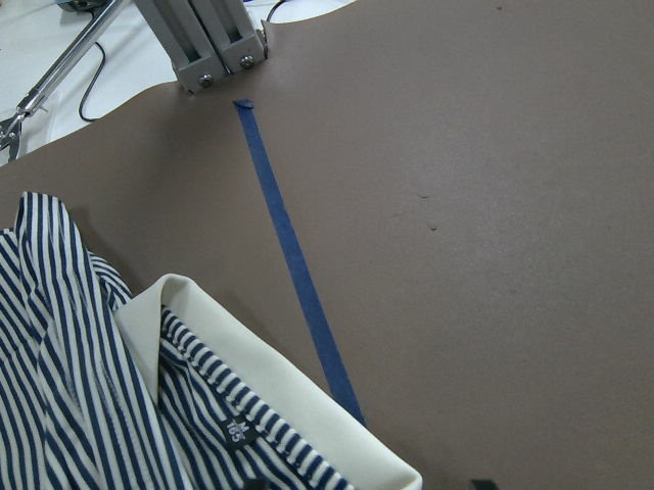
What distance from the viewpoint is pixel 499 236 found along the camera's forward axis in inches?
9.24

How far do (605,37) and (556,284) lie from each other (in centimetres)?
16.9

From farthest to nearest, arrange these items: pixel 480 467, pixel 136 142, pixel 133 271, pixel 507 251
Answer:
pixel 136 142 → pixel 133 271 → pixel 507 251 → pixel 480 467

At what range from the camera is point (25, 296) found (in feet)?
0.883

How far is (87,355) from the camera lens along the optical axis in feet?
0.778

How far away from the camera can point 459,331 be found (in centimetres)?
21.6

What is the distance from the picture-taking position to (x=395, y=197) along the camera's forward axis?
263mm

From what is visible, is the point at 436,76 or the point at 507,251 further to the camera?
the point at 436,76

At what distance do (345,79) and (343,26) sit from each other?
5.8 cm

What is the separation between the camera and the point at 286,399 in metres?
0.216

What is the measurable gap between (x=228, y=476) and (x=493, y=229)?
0.557 ft

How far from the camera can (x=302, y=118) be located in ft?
1.031

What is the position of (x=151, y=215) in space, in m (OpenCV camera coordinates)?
(-0.114, -0.018, 0.306)

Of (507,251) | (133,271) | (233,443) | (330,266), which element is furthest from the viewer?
(133,271)

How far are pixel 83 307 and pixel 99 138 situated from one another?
0.540 ft

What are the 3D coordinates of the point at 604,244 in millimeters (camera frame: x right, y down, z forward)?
(128, 0, 219)

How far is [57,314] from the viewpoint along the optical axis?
0.254 m

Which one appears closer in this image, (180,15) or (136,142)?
(180,15)

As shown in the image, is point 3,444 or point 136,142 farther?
point 136,142

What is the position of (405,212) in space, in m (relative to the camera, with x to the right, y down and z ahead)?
(0.042, -0.017, 0.256)

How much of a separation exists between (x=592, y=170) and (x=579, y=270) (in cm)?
5.7

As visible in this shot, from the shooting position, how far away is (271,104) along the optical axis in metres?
0.329

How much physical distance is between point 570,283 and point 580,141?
0.084 meters
